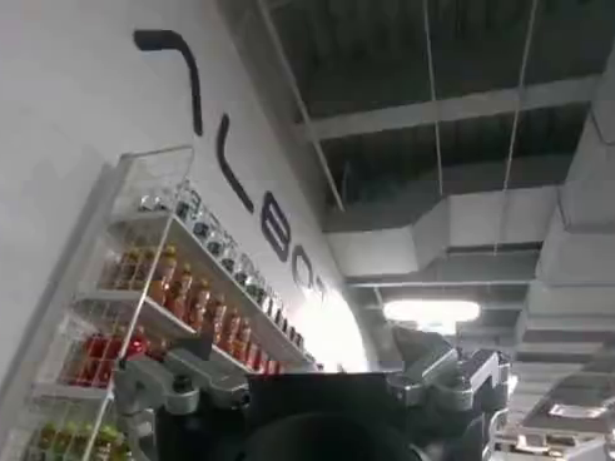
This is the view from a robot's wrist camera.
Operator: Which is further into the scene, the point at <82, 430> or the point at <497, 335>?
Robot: Farther: the point at <497, 335>
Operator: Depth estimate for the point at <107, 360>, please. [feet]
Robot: Depth: 3.5 ft.
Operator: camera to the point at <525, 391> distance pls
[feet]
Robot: Somewhere near 18.6 ft.
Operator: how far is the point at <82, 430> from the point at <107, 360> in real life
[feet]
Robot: It's about 0.6 ft.
